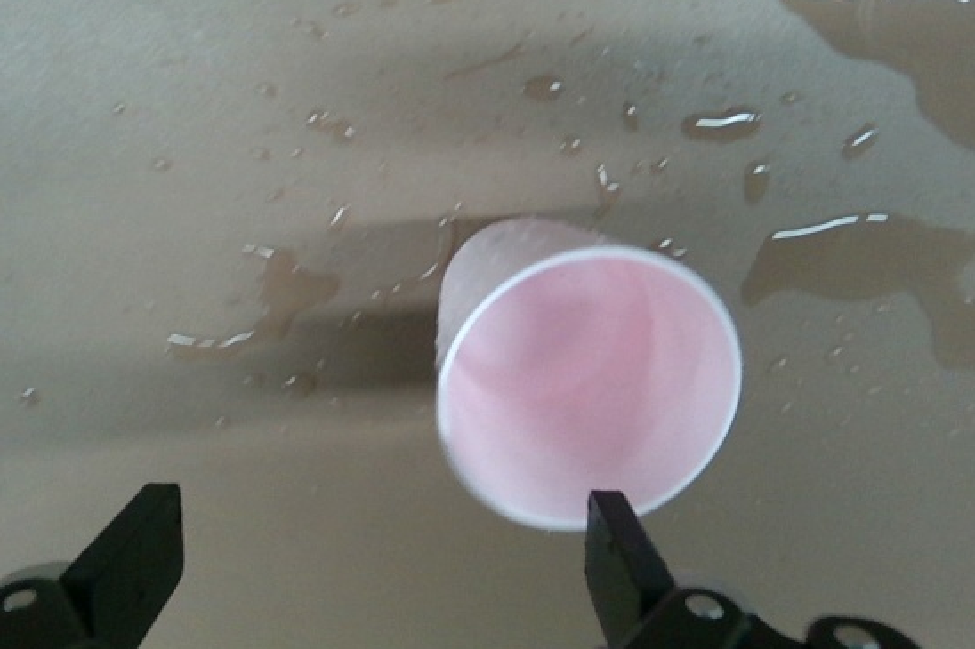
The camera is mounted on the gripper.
- Cam-frame end effector up/down to face the pink cup: up
- the pink cup left-right relation to gripper: right
- the pink cup offset from the jaw tips along pointing direction (m): 0.076
